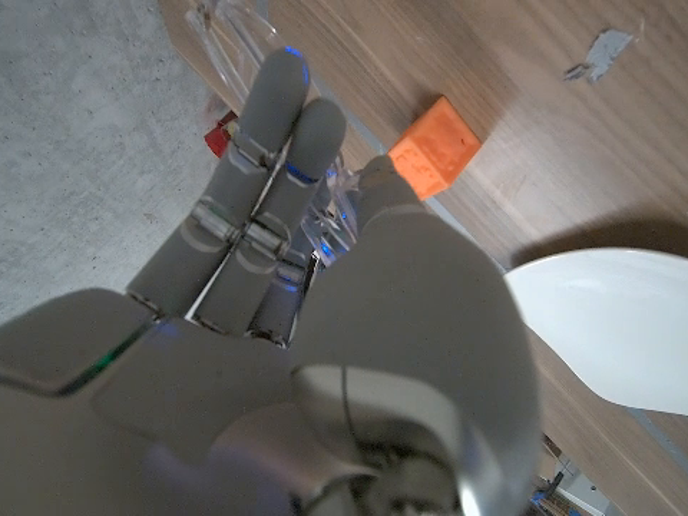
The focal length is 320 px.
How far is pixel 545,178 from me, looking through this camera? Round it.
0.28m
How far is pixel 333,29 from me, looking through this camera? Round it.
0.31m
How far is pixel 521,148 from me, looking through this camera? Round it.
0.28m
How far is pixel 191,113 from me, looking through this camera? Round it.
0.81m
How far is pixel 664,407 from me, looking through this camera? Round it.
0.36m
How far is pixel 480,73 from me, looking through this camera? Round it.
0.26m
